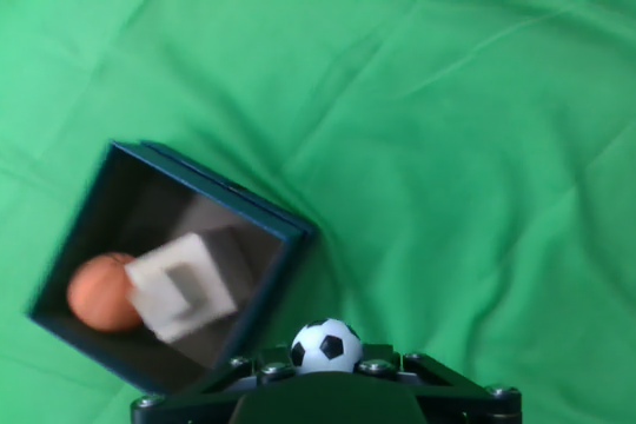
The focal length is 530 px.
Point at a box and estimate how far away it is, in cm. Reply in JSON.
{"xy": [158, 199], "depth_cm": 43.9}
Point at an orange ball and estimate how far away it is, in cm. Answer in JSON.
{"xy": [100, 286], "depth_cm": 38.7}
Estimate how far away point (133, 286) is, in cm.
39.3
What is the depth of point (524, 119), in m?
0.399
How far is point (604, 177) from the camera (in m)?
0.393
